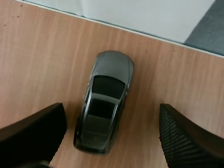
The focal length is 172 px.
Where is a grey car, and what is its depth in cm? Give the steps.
Position in the image: (105, 99)
Edges: (89, 151), (118, 51)
Size in the image = √((118 − 89)² + (151 − 51)²) = 104 px
True size ≈ 6.2 cm
Depth = focal length × true size ÷ size in the image = 172 × 6.2 ÷ 104 = 10.3 cm
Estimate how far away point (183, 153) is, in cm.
7.4
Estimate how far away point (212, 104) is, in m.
0.116
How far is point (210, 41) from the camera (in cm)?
11.7
